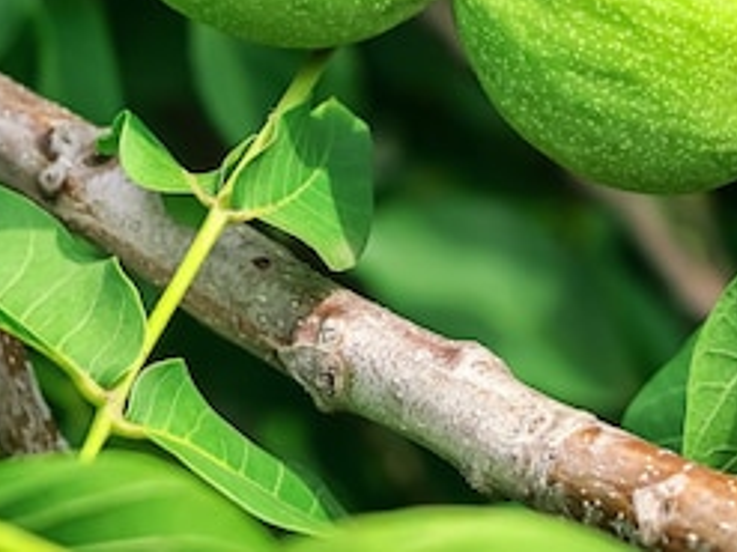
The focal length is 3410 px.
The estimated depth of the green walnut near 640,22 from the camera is 0.452 meters.
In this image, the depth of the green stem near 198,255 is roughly 0.450 meters.
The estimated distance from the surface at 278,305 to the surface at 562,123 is 0.045 meters.
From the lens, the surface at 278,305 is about 0.449 meters away.
